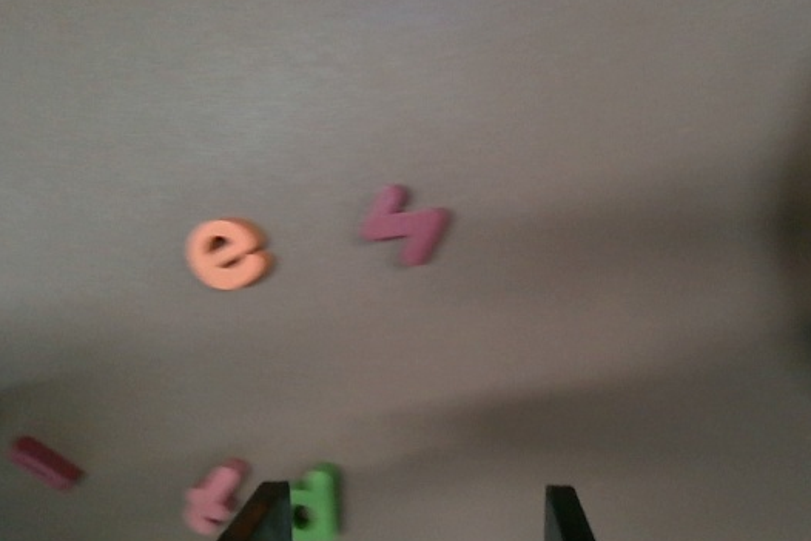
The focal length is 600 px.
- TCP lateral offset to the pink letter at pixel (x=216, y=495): 9 cm to the left
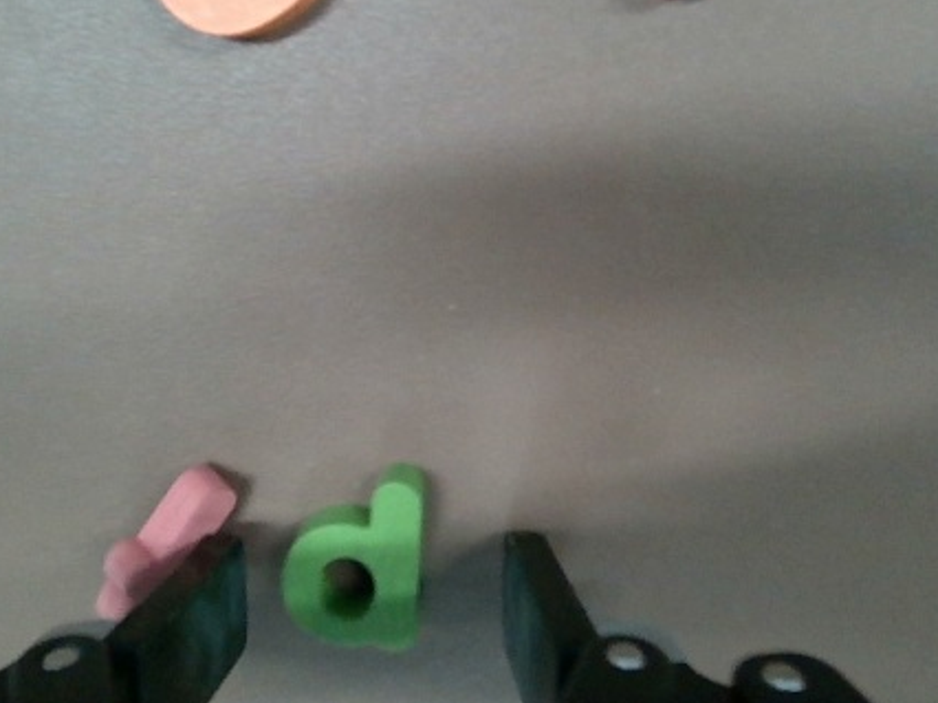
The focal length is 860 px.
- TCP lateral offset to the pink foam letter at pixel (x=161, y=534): 4 cm to the left
